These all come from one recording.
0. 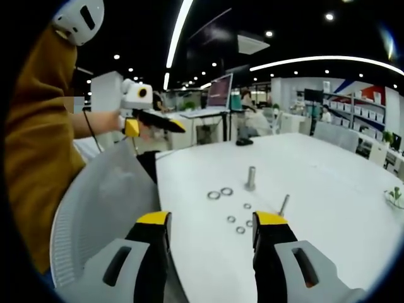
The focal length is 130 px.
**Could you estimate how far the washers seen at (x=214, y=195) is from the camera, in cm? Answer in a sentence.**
The depth is 34.1 centimeters.

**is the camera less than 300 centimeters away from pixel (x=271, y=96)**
No

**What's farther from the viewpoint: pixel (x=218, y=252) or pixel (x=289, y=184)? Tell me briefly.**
Pixel (x=289, y=184), by depth.

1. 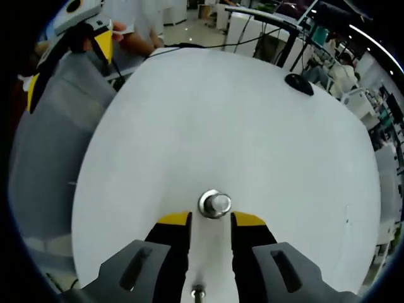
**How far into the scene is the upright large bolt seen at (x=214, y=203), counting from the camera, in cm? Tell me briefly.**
Maybe 10.4 centimeters.

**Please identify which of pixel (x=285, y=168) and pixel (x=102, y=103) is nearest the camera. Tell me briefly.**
Looks like pixel (x=285, y=168).

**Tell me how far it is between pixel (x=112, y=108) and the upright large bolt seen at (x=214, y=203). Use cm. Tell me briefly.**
27.1 centimeters or so.

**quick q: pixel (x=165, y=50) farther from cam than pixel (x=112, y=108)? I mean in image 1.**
Yes

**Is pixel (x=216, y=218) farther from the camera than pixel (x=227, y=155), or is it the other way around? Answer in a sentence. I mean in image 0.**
Pixel (x=227, y=155) sits farther back.

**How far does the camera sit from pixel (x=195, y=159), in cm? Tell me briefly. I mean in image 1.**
18.6 centimeters or so.

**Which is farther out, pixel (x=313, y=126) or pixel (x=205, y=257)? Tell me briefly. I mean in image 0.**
Farther: pixel (x=313, y=126)

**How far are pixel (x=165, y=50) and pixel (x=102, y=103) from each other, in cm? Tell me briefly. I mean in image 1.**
Around 27.0 centimeters, point to point.

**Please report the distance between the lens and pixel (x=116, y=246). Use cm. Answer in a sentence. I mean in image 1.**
I'd estimate 12.5 centimeters.

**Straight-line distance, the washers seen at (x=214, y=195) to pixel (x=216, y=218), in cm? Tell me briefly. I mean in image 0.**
approx 8.1 centimeters

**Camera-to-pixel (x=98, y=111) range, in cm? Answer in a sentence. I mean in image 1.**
It's about 21.9 centimeters away.

